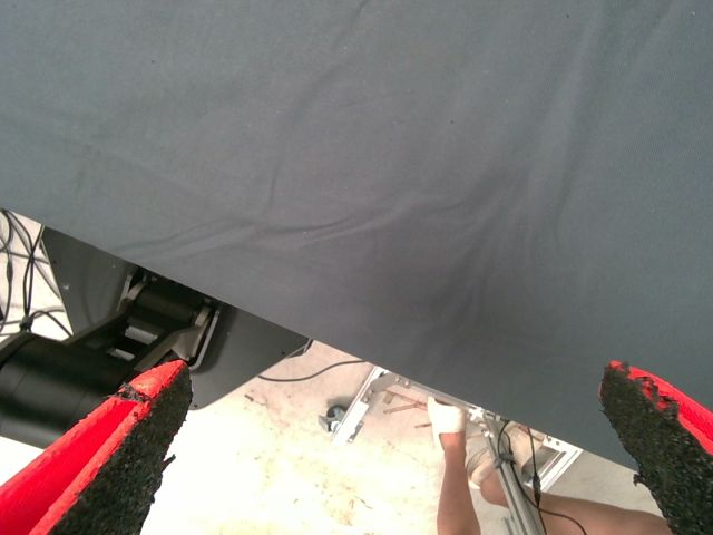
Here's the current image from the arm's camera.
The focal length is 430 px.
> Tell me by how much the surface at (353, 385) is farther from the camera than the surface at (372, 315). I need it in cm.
101.3
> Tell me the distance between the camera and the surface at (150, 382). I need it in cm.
8.3
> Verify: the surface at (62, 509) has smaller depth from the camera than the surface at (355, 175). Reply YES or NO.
YES.
